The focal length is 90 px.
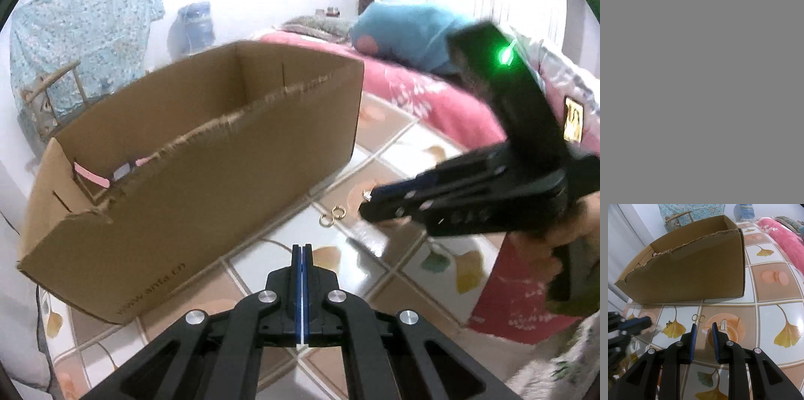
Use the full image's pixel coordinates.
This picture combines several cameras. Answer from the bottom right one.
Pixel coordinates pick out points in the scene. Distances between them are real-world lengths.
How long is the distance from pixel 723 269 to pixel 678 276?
2.50 inches

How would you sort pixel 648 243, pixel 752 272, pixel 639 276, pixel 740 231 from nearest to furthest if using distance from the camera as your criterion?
pixel 740 231
pixel 639 276
pixel 752 272
pixel 648 243

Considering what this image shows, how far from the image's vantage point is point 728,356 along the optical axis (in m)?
0.066

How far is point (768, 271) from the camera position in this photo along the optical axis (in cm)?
15.3

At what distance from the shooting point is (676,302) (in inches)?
7.65

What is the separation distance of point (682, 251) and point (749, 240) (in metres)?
0.274

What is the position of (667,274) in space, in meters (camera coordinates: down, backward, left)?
(-0.040, -0.122, 0.055)

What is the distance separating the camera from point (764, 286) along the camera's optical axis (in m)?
0.144

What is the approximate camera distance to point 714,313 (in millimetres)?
154

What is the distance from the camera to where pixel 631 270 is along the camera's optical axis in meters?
0.208

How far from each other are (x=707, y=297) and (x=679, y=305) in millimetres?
62

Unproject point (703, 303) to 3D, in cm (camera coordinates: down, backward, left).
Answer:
(0.3, -17.2, 0.5)

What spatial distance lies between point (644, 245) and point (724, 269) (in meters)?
1.860

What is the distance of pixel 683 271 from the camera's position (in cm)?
11.6

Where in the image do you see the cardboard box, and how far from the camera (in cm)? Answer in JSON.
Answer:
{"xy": [689, 271], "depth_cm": 11.7}

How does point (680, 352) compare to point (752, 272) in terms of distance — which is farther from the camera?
point (752, 272)

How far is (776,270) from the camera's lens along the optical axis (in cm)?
14.3

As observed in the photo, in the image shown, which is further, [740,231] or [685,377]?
[685,377]
